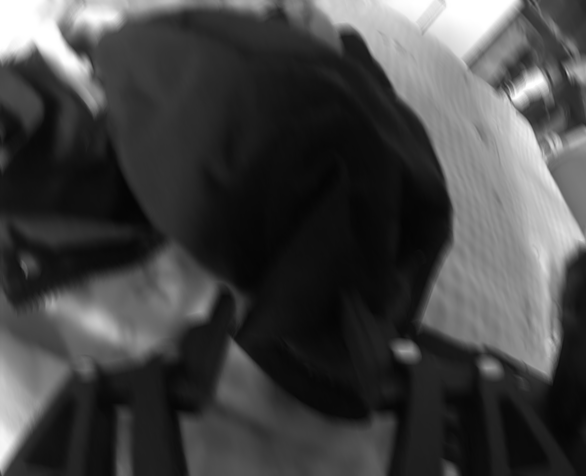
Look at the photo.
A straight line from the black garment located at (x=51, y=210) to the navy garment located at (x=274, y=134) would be 109 mm long.
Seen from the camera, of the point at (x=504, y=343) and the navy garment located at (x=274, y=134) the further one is the point at (x=504, y=343).
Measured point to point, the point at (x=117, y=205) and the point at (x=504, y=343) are 425 mm apart.
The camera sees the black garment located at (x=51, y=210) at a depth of 102 mm.
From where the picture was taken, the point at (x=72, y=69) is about 123 mm away.
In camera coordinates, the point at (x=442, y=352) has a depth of 173 mm.
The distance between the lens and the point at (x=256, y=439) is 112 mm.
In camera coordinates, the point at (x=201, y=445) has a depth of 98 mm.
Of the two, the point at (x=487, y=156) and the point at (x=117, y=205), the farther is the point at (x=487, y=156).
